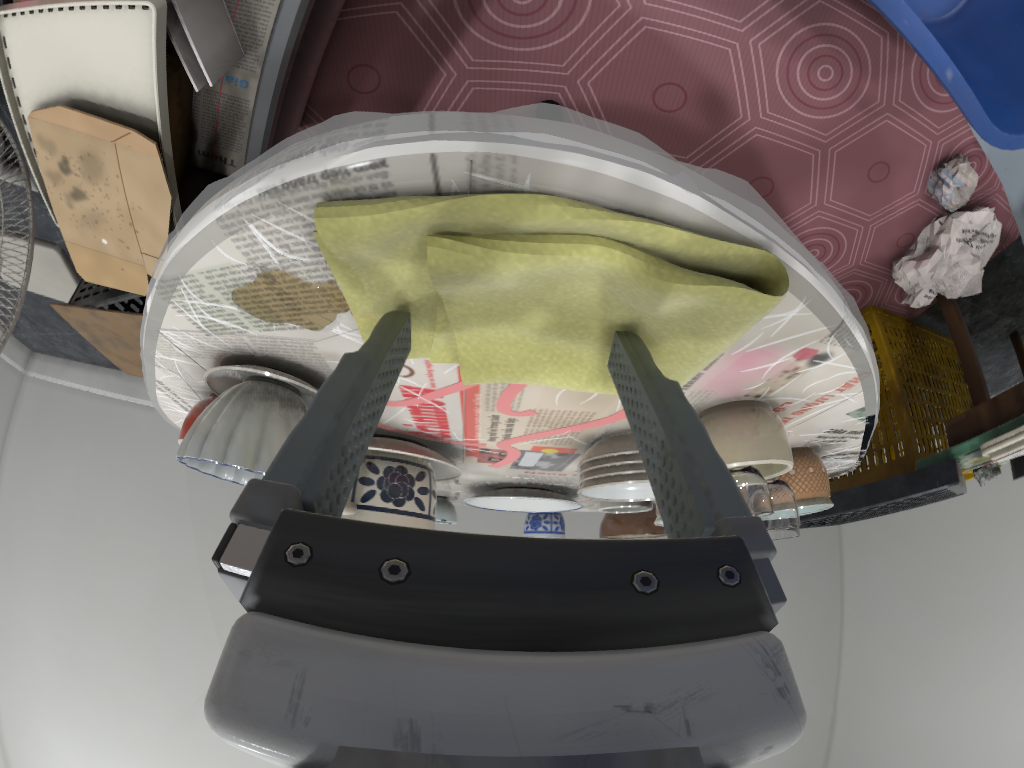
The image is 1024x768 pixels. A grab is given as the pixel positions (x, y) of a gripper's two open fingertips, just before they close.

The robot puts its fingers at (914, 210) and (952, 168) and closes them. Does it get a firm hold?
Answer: No

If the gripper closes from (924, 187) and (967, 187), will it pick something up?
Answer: Yes

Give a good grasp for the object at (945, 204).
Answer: [[934, 200], [971, 158]]

